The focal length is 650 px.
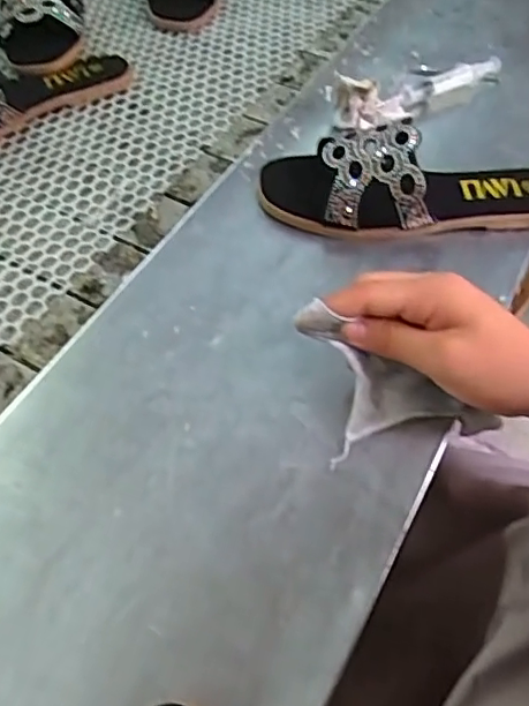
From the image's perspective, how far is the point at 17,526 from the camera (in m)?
0.37

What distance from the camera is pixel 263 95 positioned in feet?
2.10

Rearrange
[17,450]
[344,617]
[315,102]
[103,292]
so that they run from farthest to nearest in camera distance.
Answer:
[315,102] > [103,292] > [17,450] > [344,617]

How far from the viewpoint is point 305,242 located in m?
0.50

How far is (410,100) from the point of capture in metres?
0.58

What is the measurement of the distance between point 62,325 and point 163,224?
4.93 inches

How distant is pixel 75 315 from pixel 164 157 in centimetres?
18.7

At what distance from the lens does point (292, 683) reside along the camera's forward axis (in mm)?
332

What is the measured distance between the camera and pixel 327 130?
55.5 cm

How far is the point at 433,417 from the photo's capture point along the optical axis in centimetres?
40.7

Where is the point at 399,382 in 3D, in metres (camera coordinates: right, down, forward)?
(0.083, 0.018, 0.406)

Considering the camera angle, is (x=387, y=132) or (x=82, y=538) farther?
(x=387, y=132)

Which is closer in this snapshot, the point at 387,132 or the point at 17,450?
the point at 17,450

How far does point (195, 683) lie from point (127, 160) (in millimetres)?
428

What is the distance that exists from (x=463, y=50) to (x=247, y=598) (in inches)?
22.14

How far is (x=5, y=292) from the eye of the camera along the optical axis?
494mm

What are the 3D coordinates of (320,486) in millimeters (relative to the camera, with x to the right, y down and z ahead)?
(33, 77, 389)

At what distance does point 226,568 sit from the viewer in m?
0.36

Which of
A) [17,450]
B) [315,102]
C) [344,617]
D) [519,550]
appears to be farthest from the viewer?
[315,102]

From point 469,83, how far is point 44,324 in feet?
1.45

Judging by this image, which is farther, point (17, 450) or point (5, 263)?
point (5, 263)

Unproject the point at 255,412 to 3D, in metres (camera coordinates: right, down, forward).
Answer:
(-0.006, 0.037, 0.417)

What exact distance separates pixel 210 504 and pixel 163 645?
0.249ft
